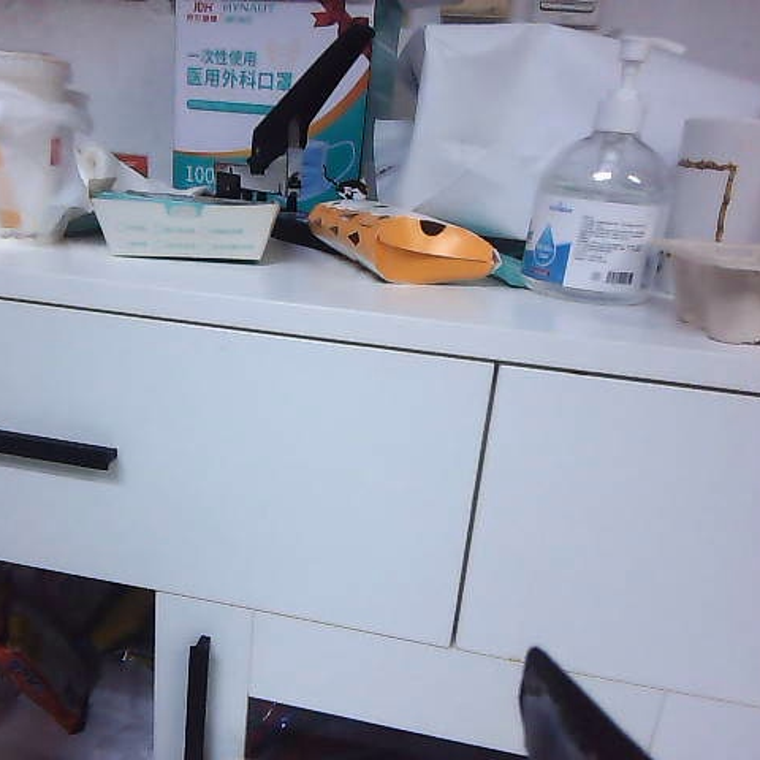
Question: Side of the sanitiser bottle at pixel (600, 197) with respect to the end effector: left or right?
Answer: The sanitiser bottle at pixel (600, 197)? right.

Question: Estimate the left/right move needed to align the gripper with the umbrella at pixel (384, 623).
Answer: I can't spot any umbrella.

